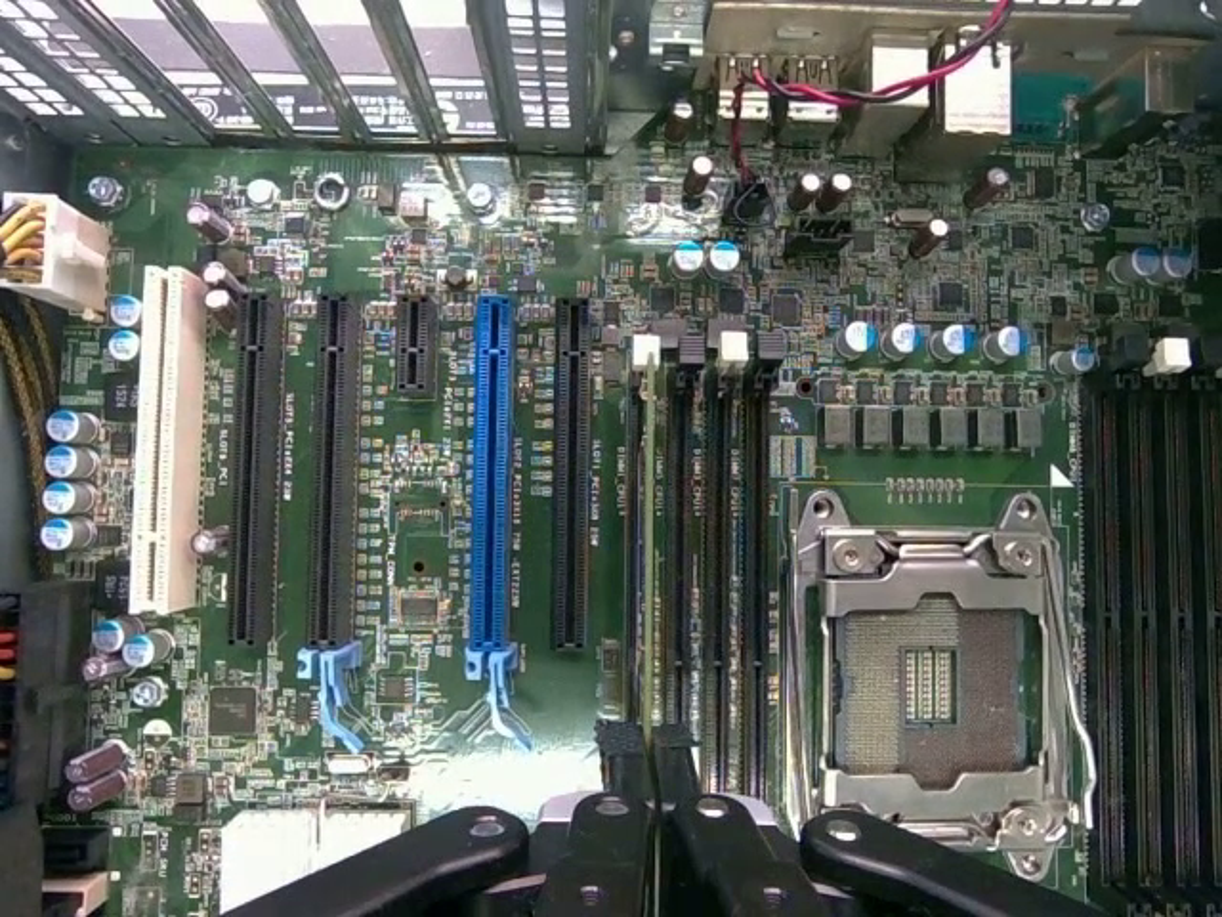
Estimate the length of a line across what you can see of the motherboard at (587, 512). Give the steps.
Actual span ≈ 27.2 cm
Edges: (82, 522), (1096, 502)
Span in the image = √((1096 - 82)² + (522 - 502)²) = 1014 px
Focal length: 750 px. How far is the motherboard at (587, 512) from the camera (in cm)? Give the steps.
Distance from the camera = focal length · actual span / span in the image = 750 · 27.2 / 1014 = 20.1 cm
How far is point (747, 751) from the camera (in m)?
0.20
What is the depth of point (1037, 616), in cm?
19.8
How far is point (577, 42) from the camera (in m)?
0.16
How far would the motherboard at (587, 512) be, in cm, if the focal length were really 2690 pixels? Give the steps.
Distance from the camera = focal length · actual span / span in the image = 2690 · 27.2 / 1014 = 72.2 cm
